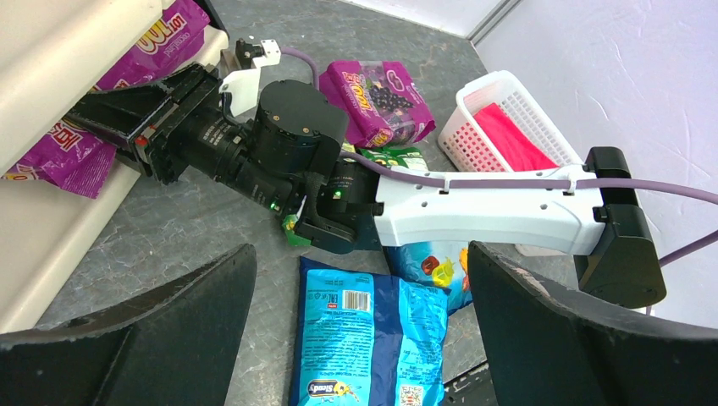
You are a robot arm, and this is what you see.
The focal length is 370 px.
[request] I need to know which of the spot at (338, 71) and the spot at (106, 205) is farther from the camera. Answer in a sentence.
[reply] Comparing the spot at (106, 205) and the spot at (338, 71), the more distant object is the spot at (338, 71).
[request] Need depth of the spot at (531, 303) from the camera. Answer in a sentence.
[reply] From where the picture was taken, the spot at (531, 303) is about 3.6 inches away.
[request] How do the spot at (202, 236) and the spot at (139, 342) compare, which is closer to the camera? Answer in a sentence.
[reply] Checking the spot at (202, 236) against the spot at (139, 342), the one with less depth is the spot at (139, 342).
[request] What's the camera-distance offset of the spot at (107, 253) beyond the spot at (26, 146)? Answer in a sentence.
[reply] Compared with the spot at (26, 146), the spot at (107, 253) is farther from the lens by 7.1 inches.
